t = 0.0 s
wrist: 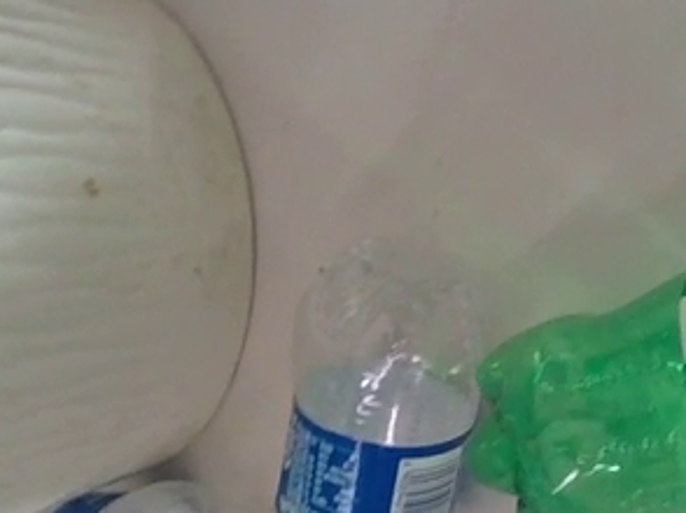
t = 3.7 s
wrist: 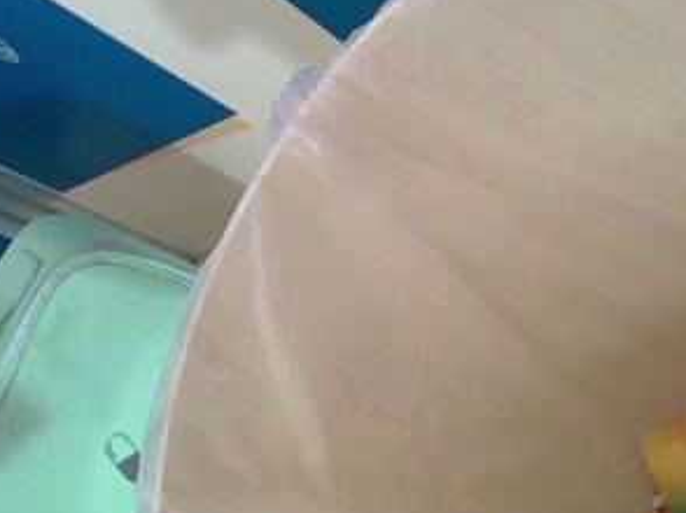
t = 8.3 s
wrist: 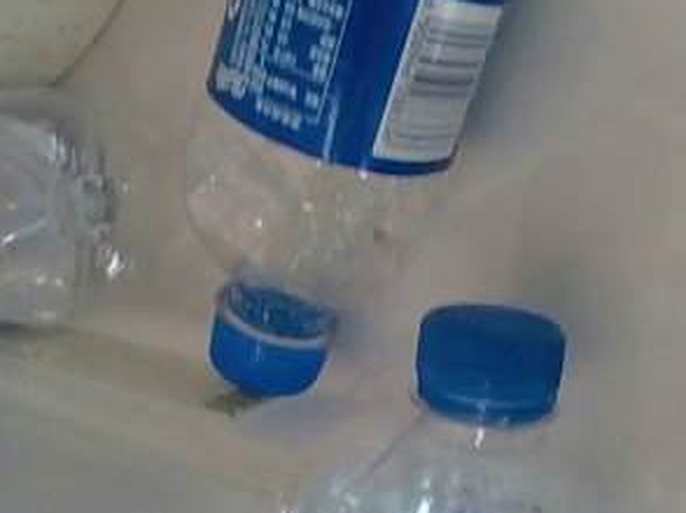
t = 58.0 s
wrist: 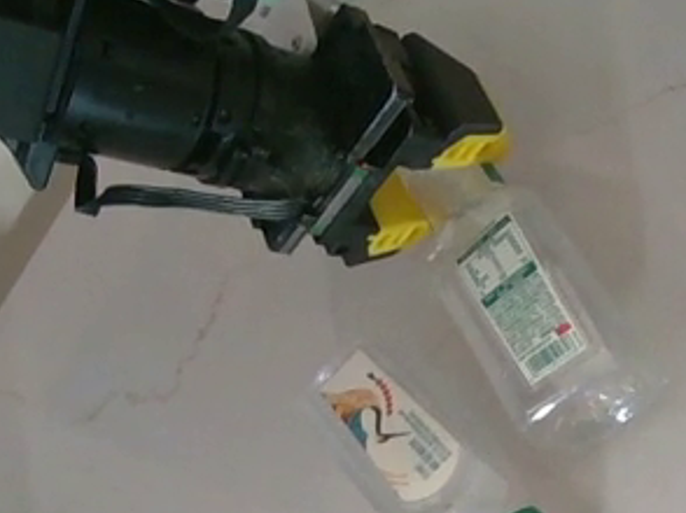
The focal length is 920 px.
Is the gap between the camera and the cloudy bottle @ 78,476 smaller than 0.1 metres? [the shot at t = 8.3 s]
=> no
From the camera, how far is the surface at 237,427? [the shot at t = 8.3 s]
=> 0.227 metres.
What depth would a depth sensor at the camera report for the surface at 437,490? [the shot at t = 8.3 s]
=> Maybe 0.210 metres.
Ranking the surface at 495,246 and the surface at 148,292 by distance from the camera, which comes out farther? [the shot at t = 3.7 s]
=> Probably the surface at 148,292.
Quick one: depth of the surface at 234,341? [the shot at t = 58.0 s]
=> 0.531 metres or so.
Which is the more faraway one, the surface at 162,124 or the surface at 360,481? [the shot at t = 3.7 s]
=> My answer is the surface at 162,124.
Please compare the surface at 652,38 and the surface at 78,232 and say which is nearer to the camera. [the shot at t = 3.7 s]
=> Looks like the surface at 652,38.
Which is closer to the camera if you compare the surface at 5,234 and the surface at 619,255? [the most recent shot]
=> The surface at 619,255 is the nearer one.
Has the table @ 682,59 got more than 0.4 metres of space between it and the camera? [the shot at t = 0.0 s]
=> no
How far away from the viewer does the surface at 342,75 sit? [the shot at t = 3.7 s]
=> 0.281 metres, roughly.
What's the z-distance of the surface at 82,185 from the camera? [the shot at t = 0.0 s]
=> 0.298 metres.
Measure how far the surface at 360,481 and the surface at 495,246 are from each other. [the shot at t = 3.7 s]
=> Just about 0.097 metres.
